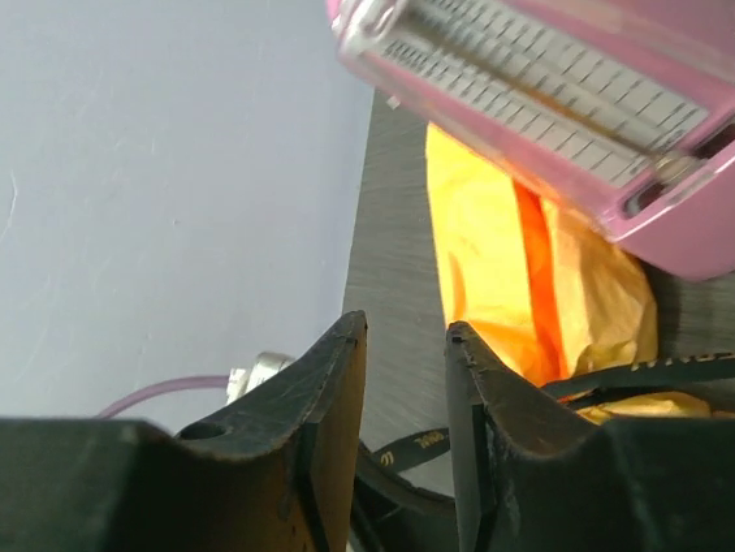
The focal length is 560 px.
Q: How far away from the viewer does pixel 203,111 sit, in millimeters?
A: approx. 590 millimeters
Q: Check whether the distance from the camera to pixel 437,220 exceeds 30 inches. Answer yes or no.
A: no
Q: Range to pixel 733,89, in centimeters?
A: approx. 17.5 centimeters
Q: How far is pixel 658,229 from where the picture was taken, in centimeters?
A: approx. 21.2 centimeters
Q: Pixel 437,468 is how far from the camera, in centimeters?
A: approx. 40.9 centimeters
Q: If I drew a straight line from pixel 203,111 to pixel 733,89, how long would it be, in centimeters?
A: approx. 51.7 centimeters
